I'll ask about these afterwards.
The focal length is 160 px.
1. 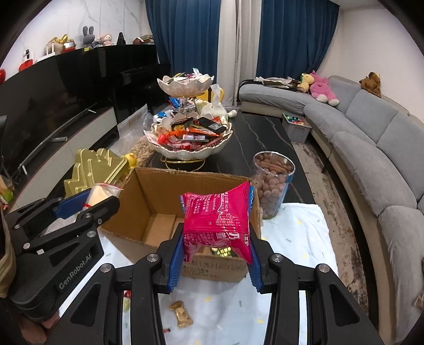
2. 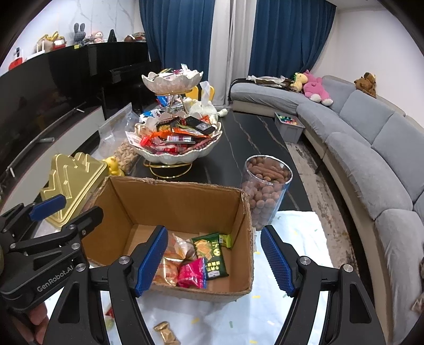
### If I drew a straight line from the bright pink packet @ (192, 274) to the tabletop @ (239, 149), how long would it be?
48.3 centimetres

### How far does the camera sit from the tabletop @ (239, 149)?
61.2 centimetres

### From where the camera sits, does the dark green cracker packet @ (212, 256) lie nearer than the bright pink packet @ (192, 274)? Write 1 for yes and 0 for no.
0

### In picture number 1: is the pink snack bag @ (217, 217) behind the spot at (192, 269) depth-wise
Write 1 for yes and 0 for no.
0

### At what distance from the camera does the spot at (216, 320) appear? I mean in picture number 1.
22.4 centimetres

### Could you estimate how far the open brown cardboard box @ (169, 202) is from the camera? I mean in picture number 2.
26.9 centimetres

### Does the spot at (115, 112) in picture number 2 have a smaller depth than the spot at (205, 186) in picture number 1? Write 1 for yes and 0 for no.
0

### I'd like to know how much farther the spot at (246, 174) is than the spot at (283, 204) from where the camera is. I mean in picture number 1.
9.4 centimetres

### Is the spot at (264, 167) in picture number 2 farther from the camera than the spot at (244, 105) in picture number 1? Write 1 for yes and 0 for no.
0

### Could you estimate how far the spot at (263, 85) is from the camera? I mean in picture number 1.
167.8 centimetres

